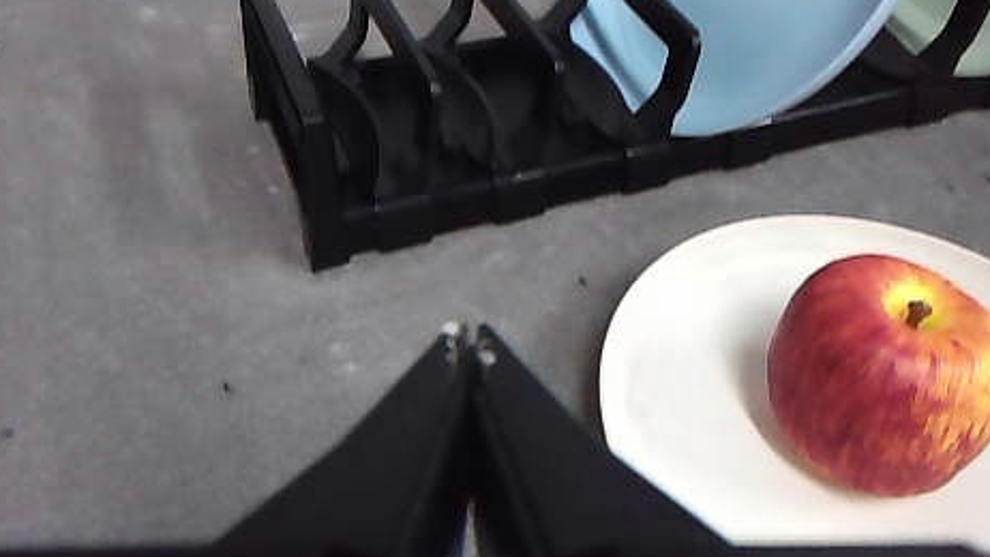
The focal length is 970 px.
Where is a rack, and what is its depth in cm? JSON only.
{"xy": [382, 138], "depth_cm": 42.5}
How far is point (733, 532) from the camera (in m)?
0.313
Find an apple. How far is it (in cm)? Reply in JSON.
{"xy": [892, 369], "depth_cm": 29.8}
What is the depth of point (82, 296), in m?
0.380
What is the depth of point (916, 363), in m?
0.297
